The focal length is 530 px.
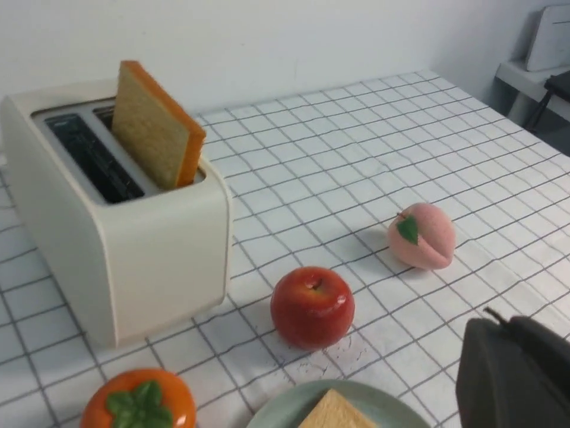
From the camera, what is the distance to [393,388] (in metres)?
0.514

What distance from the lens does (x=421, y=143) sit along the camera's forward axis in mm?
875

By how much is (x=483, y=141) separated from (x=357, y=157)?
0.852 ft

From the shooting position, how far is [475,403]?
0.336 ft

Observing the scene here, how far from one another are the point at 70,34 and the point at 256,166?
0.912ft

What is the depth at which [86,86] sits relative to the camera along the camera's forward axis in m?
0.506

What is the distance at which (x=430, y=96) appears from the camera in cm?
101.7

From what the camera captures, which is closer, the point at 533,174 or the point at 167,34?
the point at 167,34

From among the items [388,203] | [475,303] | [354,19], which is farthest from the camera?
[354,19]

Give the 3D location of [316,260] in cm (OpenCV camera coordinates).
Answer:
(3.7, 5.4, 62.2)

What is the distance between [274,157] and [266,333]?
31.3 cm

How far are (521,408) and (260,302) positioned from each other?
1.591 feet

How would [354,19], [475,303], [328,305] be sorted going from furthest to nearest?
[354,19], [475,303], [328,305]

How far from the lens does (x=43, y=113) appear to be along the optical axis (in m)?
0.467

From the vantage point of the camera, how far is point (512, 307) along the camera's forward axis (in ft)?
2.030

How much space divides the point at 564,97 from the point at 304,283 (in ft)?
2.949

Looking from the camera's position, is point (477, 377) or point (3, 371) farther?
point (3, 371)

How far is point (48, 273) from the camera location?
0.541 metres

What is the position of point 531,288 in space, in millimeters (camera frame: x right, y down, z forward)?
(299, 90, 648)

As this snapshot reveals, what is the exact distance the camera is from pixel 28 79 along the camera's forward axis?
648mm

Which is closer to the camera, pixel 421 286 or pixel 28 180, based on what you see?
pixel 28 180

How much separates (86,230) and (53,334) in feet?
0.485

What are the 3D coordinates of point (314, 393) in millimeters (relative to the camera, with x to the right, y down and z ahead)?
(27, 160, 476)
